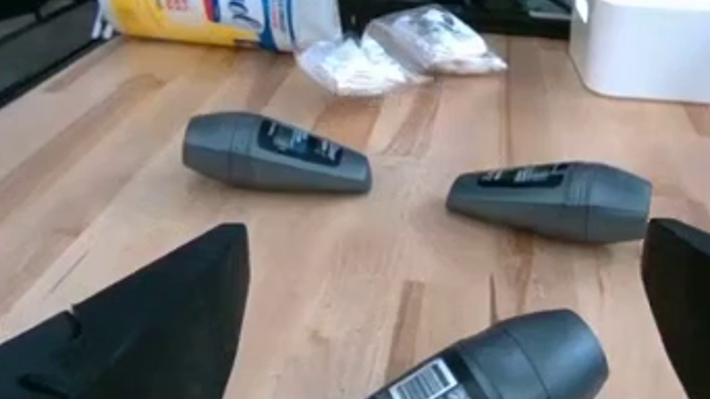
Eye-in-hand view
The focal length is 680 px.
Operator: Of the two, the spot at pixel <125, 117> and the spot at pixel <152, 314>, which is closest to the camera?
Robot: the spot at pixel <152, 314>
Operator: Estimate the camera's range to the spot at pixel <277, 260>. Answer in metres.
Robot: about 0.358 m
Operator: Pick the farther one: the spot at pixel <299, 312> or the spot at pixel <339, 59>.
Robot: the spot at pixel <339, 59>
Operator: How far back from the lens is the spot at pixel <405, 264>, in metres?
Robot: about 0.357 m
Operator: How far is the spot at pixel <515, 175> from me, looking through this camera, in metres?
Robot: about 0.373 m
